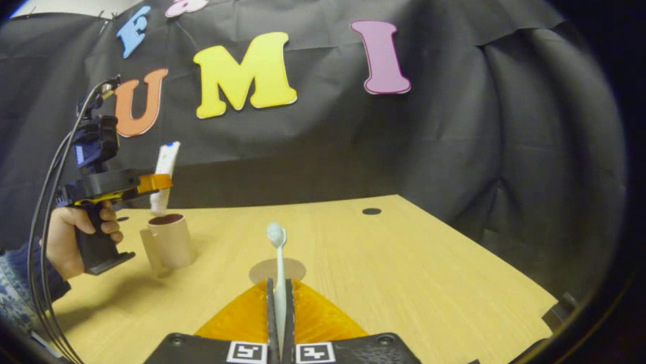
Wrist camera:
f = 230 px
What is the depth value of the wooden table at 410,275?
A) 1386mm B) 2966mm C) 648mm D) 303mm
D) 303mm
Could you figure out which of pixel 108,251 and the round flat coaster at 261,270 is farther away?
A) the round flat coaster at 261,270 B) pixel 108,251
A) the round flat coaster at 261,270
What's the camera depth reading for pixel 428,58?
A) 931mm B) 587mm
B) 587mm
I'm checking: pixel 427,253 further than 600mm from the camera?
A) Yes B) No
B) No
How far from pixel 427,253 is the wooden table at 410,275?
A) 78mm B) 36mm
A) 78mm
